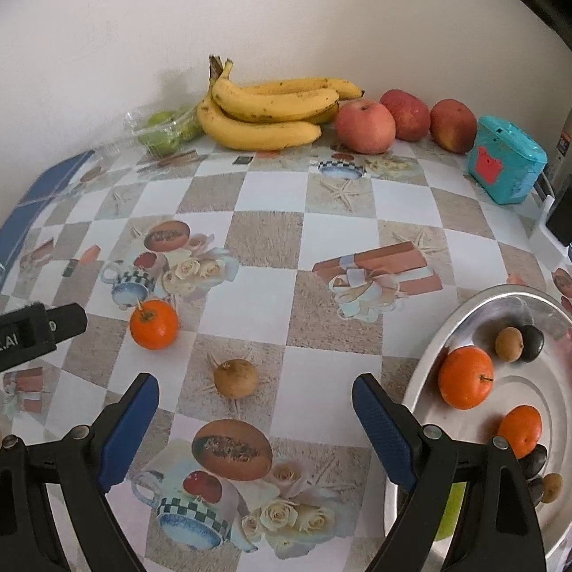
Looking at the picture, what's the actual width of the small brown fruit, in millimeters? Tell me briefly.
Approximately 28mm.
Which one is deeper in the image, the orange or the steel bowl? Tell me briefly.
I'd go with the orange.
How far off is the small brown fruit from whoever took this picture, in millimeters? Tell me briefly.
The depth is 154mm.
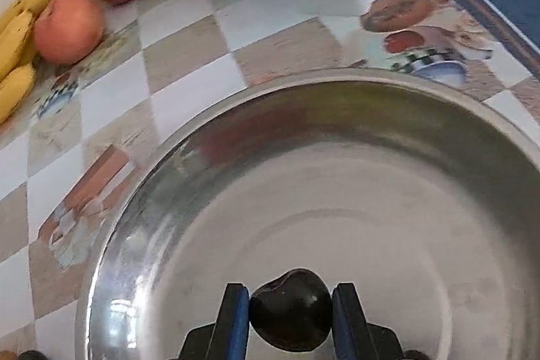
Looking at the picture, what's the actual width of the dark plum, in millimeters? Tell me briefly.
Approximately 27mm.
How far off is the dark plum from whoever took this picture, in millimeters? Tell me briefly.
The depth is 116mm.
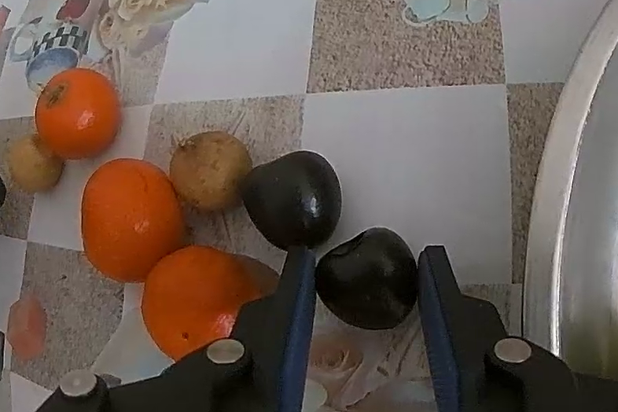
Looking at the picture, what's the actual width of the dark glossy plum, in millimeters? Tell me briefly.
Approximately 27mm.
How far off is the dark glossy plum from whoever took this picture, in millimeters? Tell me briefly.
The depth is 116mm.
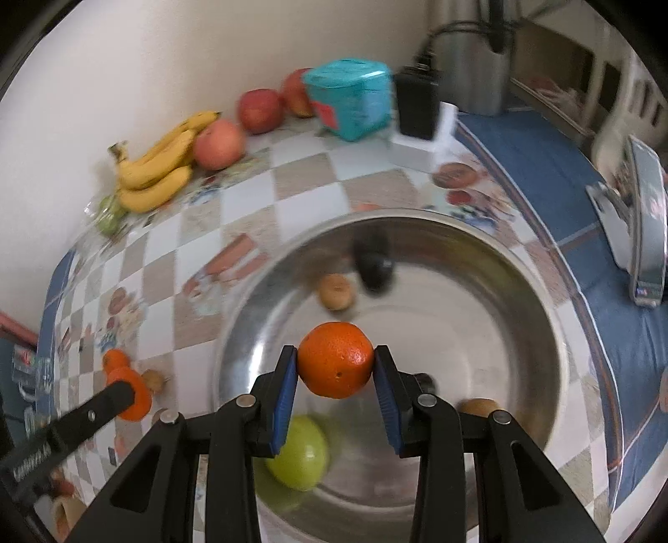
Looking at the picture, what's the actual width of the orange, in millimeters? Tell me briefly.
Approximately 34mm.
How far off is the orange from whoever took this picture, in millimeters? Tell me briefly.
The depth is 106mm.
